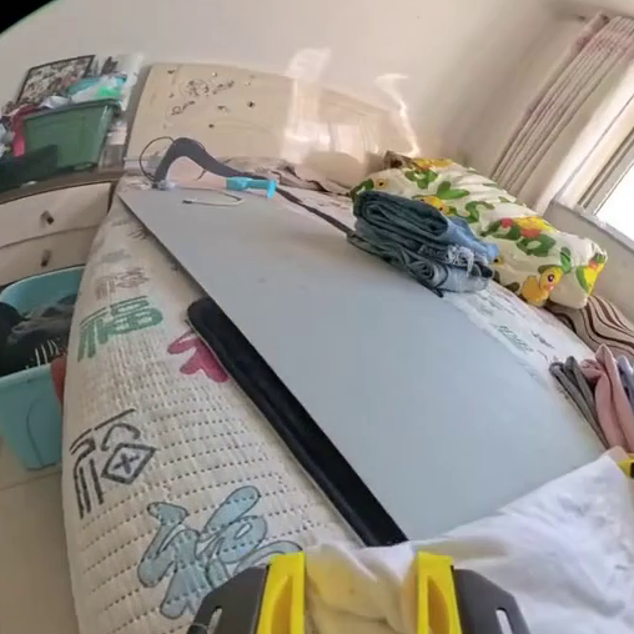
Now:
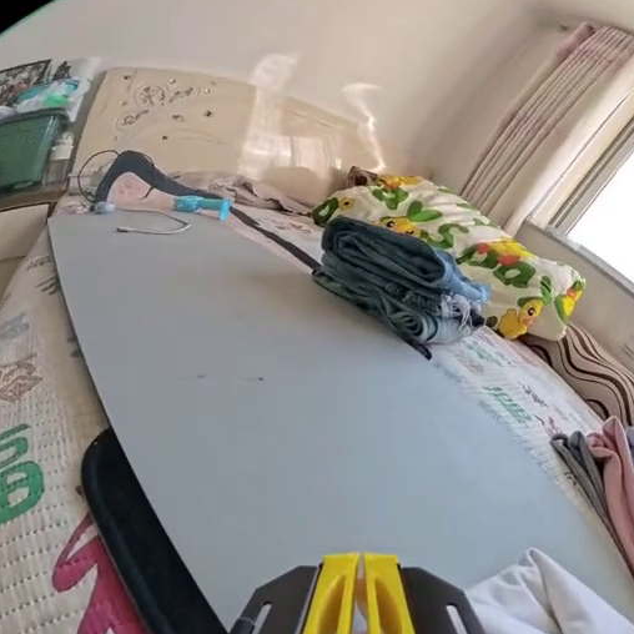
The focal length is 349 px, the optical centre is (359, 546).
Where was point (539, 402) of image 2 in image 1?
[546, 344]
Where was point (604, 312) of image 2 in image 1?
[629, 286]
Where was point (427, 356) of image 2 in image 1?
[440, 296]
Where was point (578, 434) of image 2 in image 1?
[572, 359]
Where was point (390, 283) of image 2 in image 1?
[408, 240]
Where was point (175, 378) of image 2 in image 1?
[247, 280]
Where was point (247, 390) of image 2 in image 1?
[295, 290]
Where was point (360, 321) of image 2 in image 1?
[385, 271]
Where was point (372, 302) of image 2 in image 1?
[394, 255]
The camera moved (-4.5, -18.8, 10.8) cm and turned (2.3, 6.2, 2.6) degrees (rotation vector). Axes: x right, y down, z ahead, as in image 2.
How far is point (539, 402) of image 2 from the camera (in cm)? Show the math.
In image 1: (546, 344)
Lens distortion: too large to triangulate
Estimated depth ~ 76.6 cm
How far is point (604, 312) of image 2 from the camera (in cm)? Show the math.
In image 1: (629, 286)
Lens distortion: too large to triangulate
Estimated depth ~ 137.4 cm
